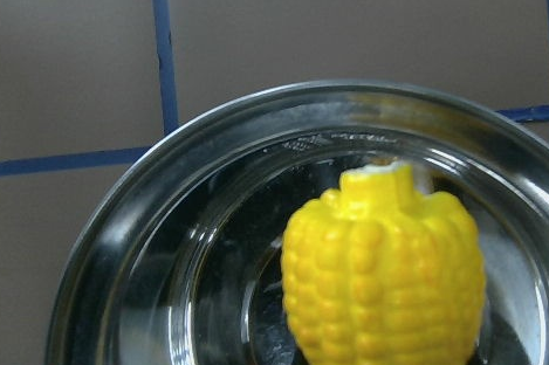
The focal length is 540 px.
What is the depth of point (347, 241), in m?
0.11
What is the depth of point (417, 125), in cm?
20.9
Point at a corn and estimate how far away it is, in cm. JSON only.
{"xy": [383, 262], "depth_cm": 10.8}
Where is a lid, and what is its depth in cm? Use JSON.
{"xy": [170, 314], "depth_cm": 26.3}
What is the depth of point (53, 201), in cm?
34.4
